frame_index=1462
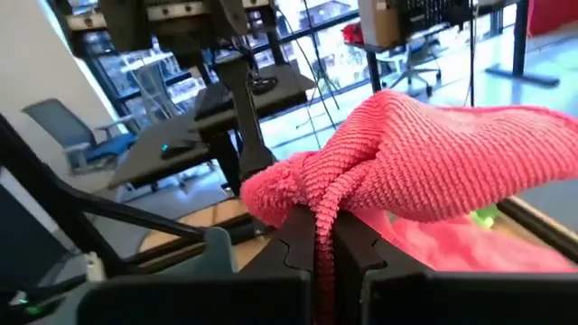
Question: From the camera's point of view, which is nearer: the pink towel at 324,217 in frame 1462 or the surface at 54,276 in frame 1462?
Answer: pink towel at 324,217 in frame 1462

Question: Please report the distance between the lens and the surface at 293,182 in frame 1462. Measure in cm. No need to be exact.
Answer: 10

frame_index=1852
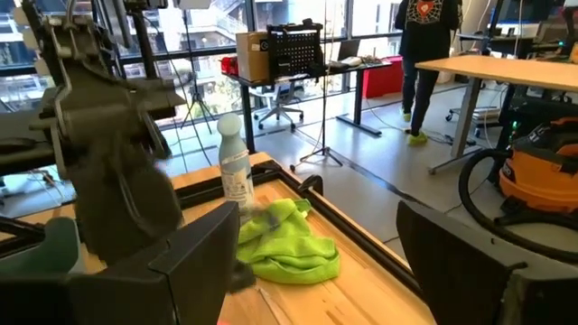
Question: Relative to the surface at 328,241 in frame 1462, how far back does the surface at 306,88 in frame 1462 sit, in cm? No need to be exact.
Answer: 92

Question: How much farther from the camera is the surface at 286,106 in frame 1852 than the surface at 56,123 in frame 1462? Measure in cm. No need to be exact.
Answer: 121

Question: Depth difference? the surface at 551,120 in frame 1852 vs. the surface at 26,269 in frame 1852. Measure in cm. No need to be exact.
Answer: 163

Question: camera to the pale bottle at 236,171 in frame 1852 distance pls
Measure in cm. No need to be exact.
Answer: 56

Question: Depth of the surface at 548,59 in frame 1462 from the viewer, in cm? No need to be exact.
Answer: 292

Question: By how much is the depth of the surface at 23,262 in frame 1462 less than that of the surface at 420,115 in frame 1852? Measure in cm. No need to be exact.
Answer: 86

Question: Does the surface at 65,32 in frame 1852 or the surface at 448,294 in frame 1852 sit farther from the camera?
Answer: surface at 65,32 in frame 1852

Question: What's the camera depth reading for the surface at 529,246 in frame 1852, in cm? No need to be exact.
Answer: 166

